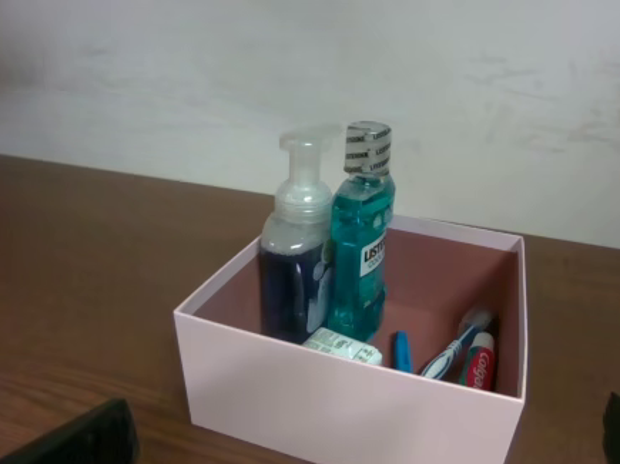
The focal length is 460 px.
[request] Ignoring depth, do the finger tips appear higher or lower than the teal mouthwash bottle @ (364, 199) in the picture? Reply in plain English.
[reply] In the picture, the finger tips appear lower than the teal mouthwash bottle @ (364, 199).
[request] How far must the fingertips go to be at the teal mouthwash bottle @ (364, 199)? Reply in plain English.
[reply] The fingertips are 23.0cm from the teal mouthwash bottle @ (364, 199).
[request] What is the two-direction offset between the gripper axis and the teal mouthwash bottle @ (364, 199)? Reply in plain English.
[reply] In gripper coordinates, pointing the fingers straight at the teal mouthwash bottle @ (364, 199) calls for a shift of 0.3cm to the right and 2.5cm down.
